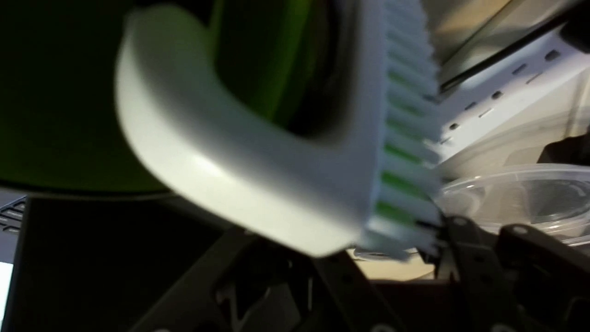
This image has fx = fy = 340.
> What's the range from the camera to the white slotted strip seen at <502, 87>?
From the lens, the white slotted strip seen at <502, 87> is about 17.5 cm away.
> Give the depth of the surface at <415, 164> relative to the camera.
In camera coordinates, the surface at <415, 164> has a depth of 6.8 cm.
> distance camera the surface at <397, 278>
The distance from the camera to the surface at <397, 278> is 64.1 cm.
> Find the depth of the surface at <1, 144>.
The surface at <1, 144> sits 7.0 cm from the camera.
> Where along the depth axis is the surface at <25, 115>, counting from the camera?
Relative to the camera, the surface at <25, 115> sits at a depth of 7.1 cm.
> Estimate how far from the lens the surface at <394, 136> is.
The photo places the surface at <394, 136> at a depth of 6.6 cm.
